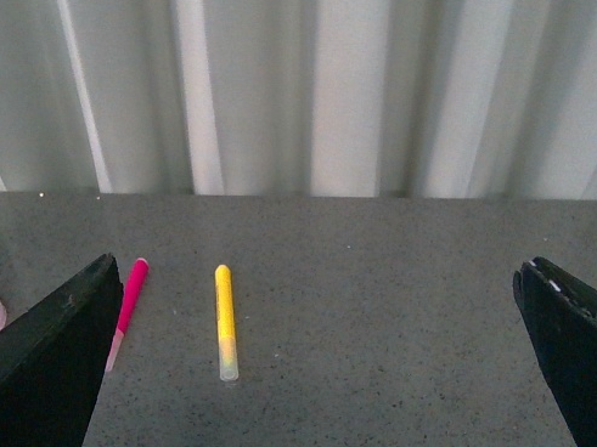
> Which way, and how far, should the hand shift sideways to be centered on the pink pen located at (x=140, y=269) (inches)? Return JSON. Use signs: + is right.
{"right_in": -5.8}
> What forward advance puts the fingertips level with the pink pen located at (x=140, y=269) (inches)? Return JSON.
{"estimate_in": 12.2}
